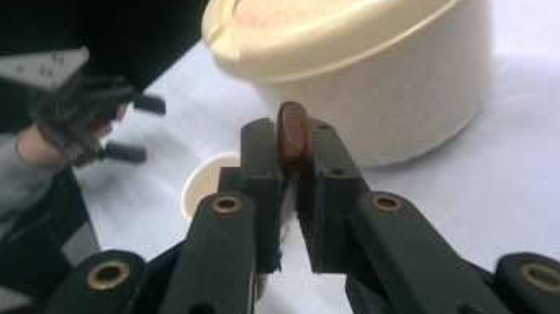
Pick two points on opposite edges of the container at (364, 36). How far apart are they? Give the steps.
True size ≈ 17.9 cm
Edges: (210, 49), (490, 49)
Apparent size = 490 − 210 = 280 px
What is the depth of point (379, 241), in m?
0.061
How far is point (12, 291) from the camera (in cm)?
47.4
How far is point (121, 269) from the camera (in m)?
0.058
